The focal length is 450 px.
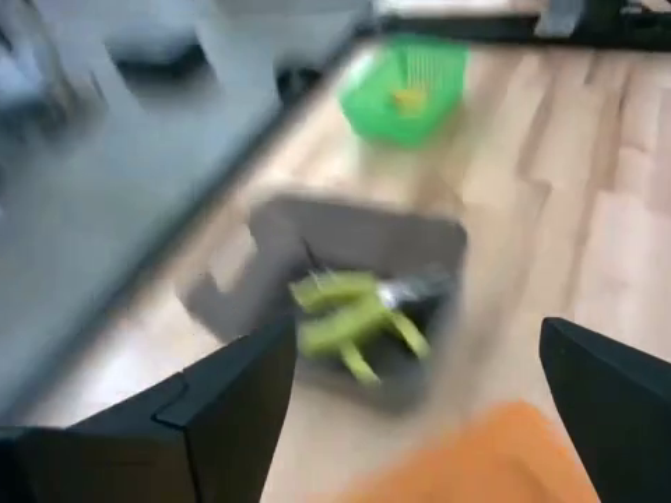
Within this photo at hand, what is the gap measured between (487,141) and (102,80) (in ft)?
9.895

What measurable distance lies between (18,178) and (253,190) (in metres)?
2.297

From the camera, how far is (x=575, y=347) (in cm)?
8.6

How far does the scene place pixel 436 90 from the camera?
0.573 meters

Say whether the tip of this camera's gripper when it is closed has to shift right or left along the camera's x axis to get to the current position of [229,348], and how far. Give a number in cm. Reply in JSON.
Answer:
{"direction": "left", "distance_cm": 4.0}

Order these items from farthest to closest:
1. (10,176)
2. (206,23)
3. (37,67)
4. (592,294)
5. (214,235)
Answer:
(206,23), (37,67), (10,176), (214,235), (592,294)

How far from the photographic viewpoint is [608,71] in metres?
0.585

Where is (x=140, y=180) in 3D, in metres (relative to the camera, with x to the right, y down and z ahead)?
(-0.870, -0.317, 2.122)

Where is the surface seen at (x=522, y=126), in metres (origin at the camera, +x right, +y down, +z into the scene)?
(0.231, -0.155, 0.541)

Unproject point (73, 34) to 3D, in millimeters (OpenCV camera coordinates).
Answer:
(-1813, -1513, 3325)

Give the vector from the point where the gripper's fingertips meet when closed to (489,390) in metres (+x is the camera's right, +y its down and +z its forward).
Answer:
(0.096, 0.084, 0.222)

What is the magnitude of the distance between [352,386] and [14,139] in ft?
9.633

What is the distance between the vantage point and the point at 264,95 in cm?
242.9

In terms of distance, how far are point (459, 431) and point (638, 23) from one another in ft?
2.015

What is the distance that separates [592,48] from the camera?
621mm

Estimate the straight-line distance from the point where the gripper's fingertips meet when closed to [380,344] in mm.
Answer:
264

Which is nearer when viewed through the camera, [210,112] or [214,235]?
[214,235]

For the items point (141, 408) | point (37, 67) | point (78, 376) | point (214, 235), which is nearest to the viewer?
point (141, 408)

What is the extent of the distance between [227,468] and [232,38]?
129.46 inches

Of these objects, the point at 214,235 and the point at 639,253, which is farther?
the point at 214,235

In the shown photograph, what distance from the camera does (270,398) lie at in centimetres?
9.1

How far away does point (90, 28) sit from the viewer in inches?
131.24

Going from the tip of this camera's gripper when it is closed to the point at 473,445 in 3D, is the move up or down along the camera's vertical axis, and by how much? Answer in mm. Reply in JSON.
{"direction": "down", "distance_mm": 113}

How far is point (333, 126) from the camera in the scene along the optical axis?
0.618m

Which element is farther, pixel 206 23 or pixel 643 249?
pixel 206 23

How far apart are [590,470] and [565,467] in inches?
9.56

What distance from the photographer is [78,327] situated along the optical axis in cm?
45.1
